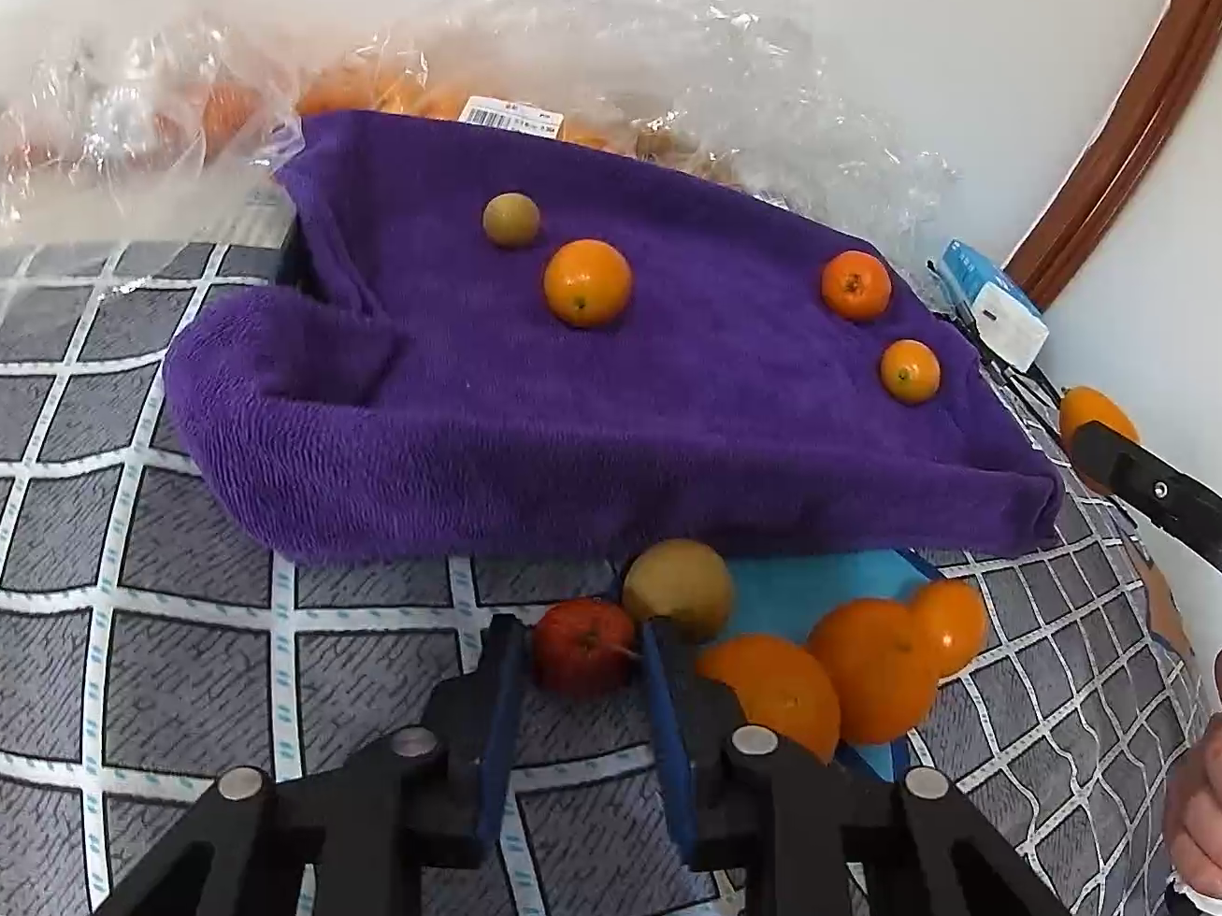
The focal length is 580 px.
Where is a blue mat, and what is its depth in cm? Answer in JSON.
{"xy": [815, 577], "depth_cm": 17.2}
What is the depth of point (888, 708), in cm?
12.3
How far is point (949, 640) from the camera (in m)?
0.146
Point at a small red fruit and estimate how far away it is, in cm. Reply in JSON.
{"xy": [582, 647], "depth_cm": 11.6}
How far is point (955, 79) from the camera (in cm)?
35.7
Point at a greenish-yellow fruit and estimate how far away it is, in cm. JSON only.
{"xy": [677, 591], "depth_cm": 12.8}
